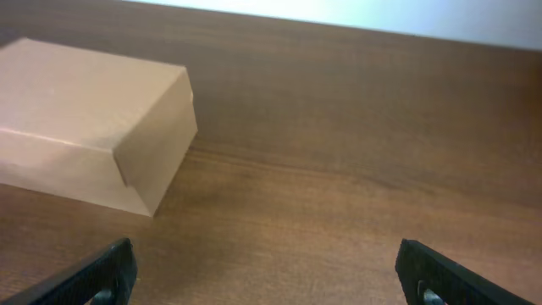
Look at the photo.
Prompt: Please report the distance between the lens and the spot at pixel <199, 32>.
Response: ~552mm

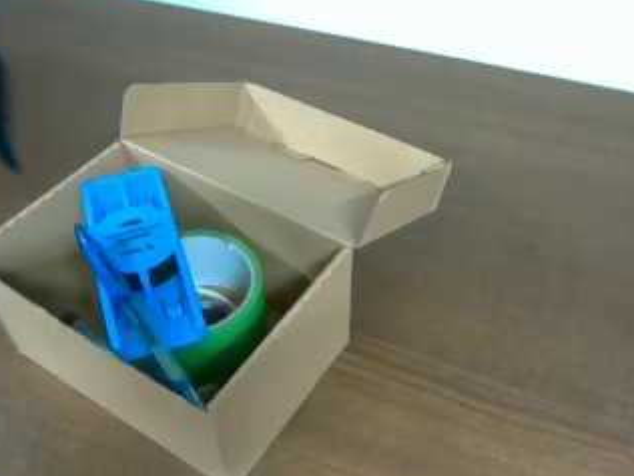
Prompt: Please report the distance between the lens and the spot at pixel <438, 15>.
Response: ~706mm

